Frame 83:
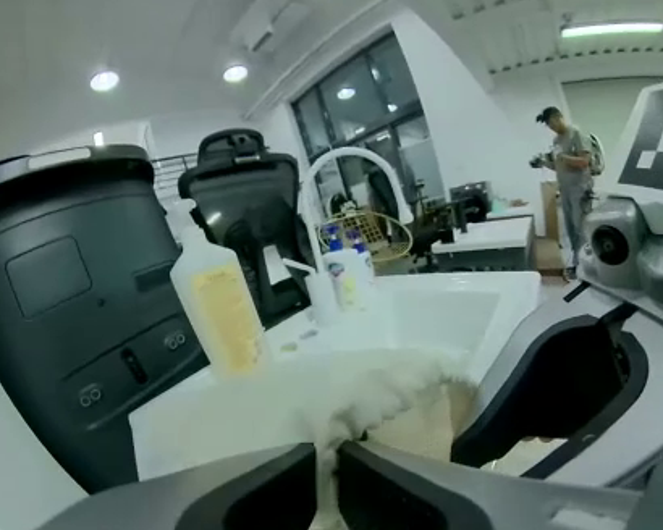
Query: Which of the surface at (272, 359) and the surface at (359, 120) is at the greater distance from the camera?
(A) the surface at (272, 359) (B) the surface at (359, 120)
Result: (B) the surface at (359, 120)
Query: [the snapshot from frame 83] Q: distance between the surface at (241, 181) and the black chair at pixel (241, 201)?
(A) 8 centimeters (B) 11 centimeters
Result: (A) 8 centimeters
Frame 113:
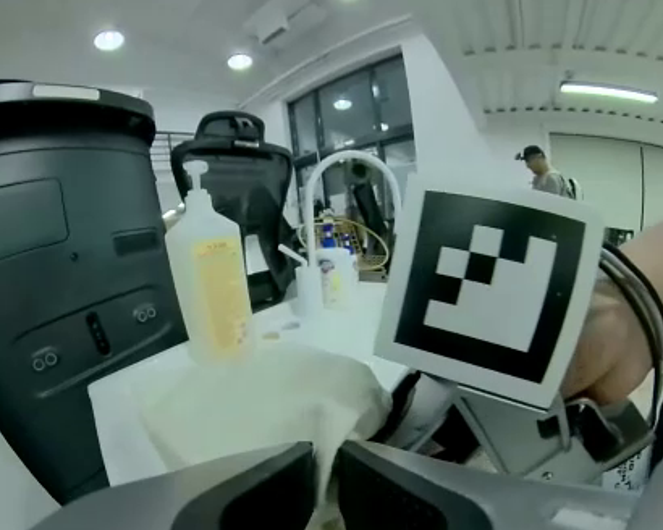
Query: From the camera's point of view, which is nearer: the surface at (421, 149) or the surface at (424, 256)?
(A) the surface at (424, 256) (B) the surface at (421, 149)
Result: (A) the surface at (424, 256)
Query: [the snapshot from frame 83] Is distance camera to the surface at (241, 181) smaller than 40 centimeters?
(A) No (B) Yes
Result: (A) No
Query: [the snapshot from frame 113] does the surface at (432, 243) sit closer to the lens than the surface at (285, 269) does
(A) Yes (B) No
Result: (A) Yes
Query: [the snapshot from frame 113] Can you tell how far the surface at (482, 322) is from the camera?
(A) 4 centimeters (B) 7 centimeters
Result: (B) 7 centimeters
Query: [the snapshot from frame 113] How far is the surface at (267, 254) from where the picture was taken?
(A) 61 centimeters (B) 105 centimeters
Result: (B) 105 centimeters
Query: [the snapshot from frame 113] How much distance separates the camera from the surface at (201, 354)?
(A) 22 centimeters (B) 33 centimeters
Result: (B) 33 centimeters
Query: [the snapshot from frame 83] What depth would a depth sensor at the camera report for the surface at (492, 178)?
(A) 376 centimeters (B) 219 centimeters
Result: (A) 376 centimeters
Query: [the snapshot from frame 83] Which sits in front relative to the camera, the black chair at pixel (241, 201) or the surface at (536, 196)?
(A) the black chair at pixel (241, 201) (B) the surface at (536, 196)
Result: (A) the black chair at pixel (241, 201)
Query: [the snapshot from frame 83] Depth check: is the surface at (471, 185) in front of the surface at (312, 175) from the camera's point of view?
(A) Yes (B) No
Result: (B) No
